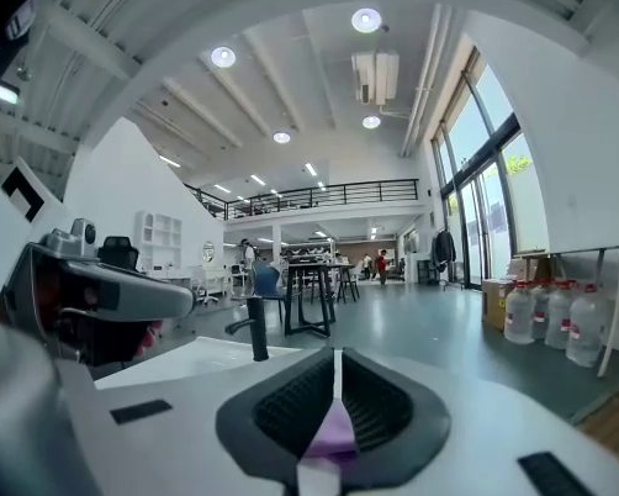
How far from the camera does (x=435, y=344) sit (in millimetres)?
1229

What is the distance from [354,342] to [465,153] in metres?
4.302

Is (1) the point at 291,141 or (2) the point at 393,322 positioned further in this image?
(1) the point at 291,141

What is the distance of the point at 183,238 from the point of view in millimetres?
4030

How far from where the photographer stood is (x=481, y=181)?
8.263ft

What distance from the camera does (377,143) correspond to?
6.027 metres

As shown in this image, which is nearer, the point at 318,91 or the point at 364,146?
the point at 318,91

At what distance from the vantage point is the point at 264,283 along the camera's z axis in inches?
83.86

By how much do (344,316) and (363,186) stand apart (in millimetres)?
5033

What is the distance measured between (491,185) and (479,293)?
2.077m

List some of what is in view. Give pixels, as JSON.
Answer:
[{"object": "purple cloth", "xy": [333, 428]}]

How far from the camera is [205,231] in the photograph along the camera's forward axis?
4822mm

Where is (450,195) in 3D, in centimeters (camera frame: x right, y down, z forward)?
(351.7, -141.0, 384.0)

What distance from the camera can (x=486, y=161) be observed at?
7.246ft

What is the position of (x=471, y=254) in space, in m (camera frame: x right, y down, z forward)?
(3.438, 0.097, 3.081)

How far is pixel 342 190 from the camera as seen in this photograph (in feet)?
21.080

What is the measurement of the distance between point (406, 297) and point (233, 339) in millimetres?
3053

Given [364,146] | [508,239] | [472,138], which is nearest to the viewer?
[508,239]
